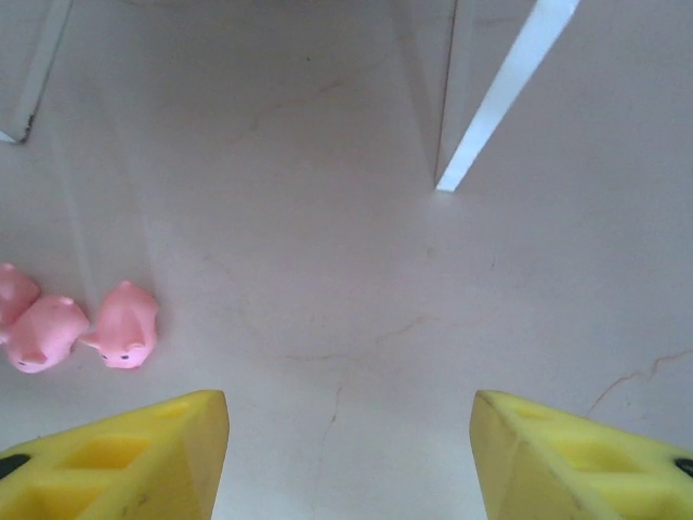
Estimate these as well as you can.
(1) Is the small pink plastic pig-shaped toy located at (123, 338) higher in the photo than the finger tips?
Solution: Yes
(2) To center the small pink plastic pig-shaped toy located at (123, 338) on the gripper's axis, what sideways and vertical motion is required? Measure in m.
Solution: Left 0.121 meters and down 0.068 meters
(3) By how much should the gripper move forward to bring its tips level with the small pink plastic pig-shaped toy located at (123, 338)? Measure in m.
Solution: 0.114 meters
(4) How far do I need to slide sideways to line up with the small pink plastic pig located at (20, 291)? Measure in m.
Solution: Left 0.187 meters
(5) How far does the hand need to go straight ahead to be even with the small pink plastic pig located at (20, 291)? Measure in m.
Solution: 0.134 meters
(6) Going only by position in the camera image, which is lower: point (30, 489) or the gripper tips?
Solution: Point (30, 489)
